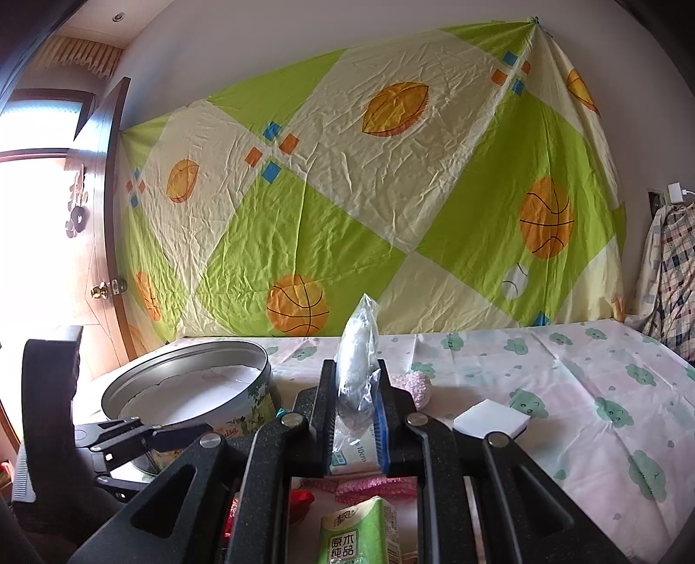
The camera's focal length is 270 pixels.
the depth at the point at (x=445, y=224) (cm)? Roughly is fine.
around 46 cm
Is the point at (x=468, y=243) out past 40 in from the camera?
no
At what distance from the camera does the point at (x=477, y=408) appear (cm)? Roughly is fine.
around 23 cm
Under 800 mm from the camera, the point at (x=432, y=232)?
yes
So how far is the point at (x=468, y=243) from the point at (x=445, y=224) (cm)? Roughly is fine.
around 6 cm
